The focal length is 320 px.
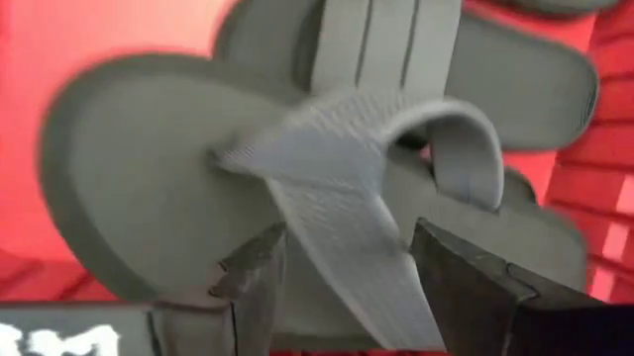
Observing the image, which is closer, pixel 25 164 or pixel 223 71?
pixel 223 71

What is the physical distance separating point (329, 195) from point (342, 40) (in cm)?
10.1

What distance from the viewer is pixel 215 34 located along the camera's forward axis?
0.20 m

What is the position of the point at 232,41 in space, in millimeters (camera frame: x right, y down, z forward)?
(-50, -83, 189)

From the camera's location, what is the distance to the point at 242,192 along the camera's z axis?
147mm

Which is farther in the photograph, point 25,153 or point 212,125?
point 25,153

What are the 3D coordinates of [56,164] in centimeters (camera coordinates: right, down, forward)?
(-10.5, -0.7, 12.9)

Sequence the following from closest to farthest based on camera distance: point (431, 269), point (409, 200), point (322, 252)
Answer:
point (431, 269) < point (322, 252) < point (409, 200)

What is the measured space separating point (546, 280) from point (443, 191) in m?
0.11

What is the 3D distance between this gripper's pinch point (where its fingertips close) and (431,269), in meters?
0.03

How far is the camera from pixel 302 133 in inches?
4.29

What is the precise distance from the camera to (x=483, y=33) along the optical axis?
0.21 m

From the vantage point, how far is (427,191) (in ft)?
0.55

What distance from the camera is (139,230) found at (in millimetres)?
140

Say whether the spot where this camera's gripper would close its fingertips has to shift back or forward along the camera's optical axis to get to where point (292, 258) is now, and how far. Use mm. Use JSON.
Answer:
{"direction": "forward", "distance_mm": 46}

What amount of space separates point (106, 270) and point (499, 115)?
0.25 m

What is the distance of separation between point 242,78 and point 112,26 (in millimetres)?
111

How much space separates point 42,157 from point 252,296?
119 mm

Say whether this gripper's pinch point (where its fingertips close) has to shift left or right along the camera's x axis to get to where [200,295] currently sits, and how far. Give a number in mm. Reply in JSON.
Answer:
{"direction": "left", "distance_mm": 32}

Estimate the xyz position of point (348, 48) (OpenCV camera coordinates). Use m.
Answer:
(0.016, -0.072, 0.175)

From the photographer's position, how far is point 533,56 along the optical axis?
0.713 ft

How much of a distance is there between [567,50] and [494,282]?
0.771 feet

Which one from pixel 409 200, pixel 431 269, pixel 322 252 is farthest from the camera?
pixel 409 200

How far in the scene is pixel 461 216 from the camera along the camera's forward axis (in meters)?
0.17

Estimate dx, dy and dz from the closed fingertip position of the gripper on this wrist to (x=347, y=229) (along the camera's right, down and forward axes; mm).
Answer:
(1, 0, 14)

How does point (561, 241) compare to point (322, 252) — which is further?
point (561, 241)

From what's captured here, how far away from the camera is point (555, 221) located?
0.20m
